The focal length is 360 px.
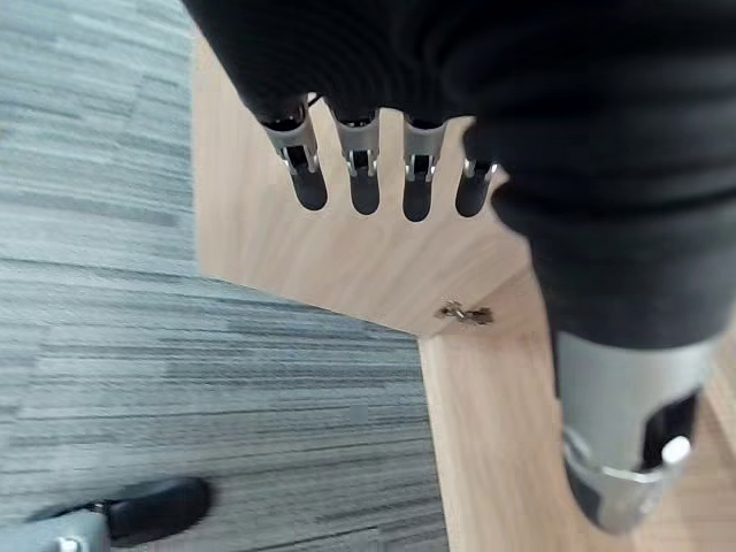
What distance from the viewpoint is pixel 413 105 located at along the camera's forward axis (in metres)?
0.08

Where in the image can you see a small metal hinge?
[462,312]

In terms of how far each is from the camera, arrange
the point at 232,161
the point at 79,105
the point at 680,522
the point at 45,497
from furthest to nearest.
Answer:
1. the point at 79,105
2. the point at 680,522
3. the point at 45,497
4. the point at 232,161

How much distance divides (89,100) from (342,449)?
0.75 m

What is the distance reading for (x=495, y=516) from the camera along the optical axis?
0.49m

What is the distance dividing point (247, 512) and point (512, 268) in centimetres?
44.3

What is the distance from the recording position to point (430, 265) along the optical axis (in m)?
0.43

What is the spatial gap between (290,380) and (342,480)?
0.16 metres

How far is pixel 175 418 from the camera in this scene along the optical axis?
0.47 metres

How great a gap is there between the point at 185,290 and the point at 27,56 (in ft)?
1.82

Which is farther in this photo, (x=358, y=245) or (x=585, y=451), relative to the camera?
(x=358, y=245)

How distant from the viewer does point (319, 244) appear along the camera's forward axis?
16.36 inches

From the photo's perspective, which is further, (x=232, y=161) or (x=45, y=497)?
(x=45, y=497)

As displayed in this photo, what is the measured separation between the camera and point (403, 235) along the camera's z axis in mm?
389

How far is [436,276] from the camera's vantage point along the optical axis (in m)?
0.45

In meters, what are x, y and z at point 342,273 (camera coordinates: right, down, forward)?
(-0.041, -0.031, 0.462)

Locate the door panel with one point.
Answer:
(309,248)

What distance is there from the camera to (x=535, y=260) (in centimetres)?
6.5

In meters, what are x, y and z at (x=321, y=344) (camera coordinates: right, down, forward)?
(-0.085, 0.077, 0.588)
